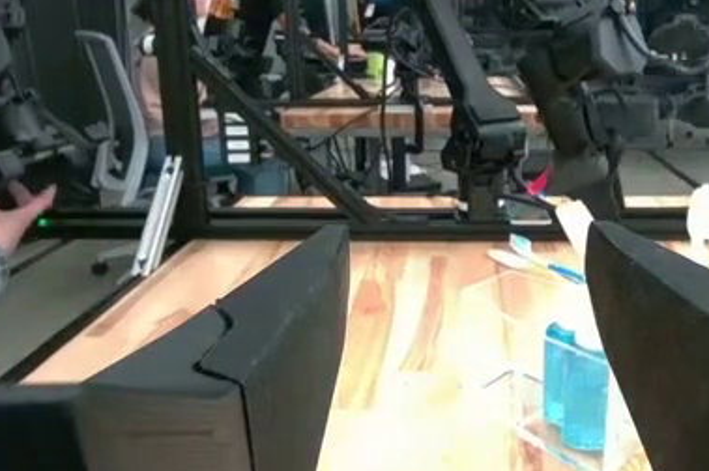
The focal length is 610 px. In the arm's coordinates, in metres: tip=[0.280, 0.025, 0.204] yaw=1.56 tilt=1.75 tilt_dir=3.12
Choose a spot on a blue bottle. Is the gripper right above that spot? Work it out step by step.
Blue bottle: pixel (562, 337)
Where the gripper would land: below the picture
Error right in the picture ≈ 0.071 m
Error up in the picture ≈ 0.255 m
Picture right, in the arm's axes = (cos(yaw), sin(yaw)) = (cos(1.56), sin(1.56)) = (0.011, 1.000)
Picture up, in the arm's axes = (-sin(yaw), cos(yaw)) = (-1.000, 0.011)
Move = error right · picture right + error up · picture up = 0.071 · (0.011, 1.000) + 0.255 · (-1.000, 0.011) = (-0.254, 0.074) m
Target = tip + move = (0.280, 0.025) + (-0.254, 0.074) = (0.026, 0.099) m
Length of the move = √((-0.254)² + 0.074²) = 0.265 m
Lined up (within 0.02 m)? 0.265 ≥ 0.02, so no
